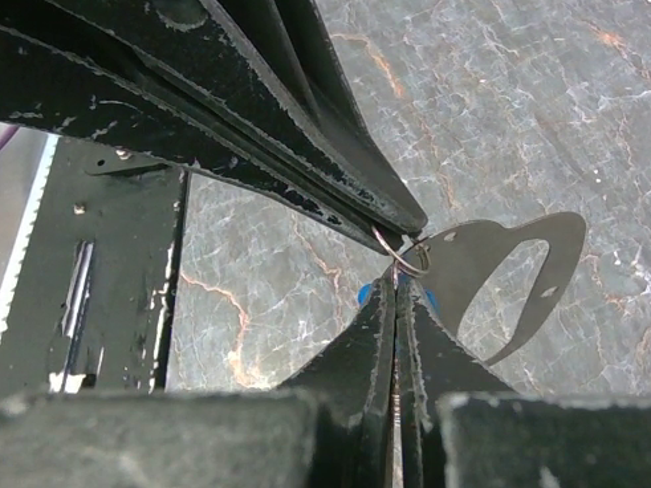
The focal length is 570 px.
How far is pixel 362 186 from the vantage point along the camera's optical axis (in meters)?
0.135

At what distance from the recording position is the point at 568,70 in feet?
1.333

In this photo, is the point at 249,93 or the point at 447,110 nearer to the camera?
the point at 249,93

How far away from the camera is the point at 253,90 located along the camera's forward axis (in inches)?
4.52

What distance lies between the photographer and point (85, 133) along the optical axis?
0.380 feet

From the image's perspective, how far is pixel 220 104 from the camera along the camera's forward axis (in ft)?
0.378

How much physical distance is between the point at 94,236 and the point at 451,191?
260mm

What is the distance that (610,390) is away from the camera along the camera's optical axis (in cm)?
29.7

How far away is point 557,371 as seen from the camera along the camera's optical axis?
0.309 metres

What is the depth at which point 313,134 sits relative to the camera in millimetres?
126

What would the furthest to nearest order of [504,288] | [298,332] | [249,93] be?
1. [298,332]
2. [504,288]
3. [249,93]

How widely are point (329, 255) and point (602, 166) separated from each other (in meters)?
0.192

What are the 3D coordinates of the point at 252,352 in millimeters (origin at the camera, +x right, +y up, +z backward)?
(-43, -67, -366)

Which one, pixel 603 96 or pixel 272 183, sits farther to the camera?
pixel 603 96

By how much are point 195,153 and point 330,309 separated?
252 millimetres

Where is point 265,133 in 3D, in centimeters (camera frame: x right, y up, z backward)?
(-1.2, 2.3, -12.1)

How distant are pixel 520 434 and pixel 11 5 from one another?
0.100m

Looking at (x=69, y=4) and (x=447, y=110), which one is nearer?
(x=69, y=4)

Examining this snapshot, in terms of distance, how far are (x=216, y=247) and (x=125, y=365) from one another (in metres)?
0.094

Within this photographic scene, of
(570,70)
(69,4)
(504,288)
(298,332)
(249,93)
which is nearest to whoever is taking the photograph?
(69,4)

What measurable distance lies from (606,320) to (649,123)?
0.151m

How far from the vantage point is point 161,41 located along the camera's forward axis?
0.103 meters

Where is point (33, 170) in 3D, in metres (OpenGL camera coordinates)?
(-0.233, 0.060, -0.495)
